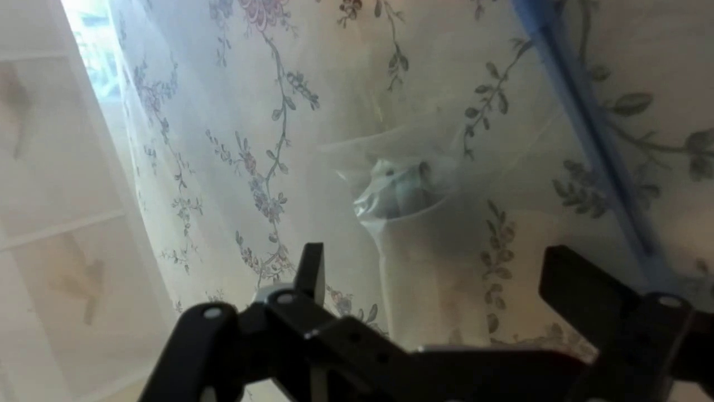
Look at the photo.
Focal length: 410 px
<question>what's the real distance point (213, 386) to point (245, 357)
Use a full sentence.</question>
<answer>Measured in 3D, the distance from point (213, 386) to point (245, 357) is 2.5 centimeters.</answer>
<question>I need to know: is point (213, 386) nearer the camera than point (636, 38) is?</question>
<answer>Yes.</answer>
<question>Judge whether point (420, 67) lies more than 28 centimeters away from the camera.</question>
<answer>No.</answer>
<question>Depth to point (434, 312), please. Use a full sentence.</question>
<answer>Point (434, 312) sits 19.8 centimeters from the camera.</answer>
<question>Check whether point (245, 357) lies at a greater depth than point (183, 385).</question>
<answer>Yes.</answer>
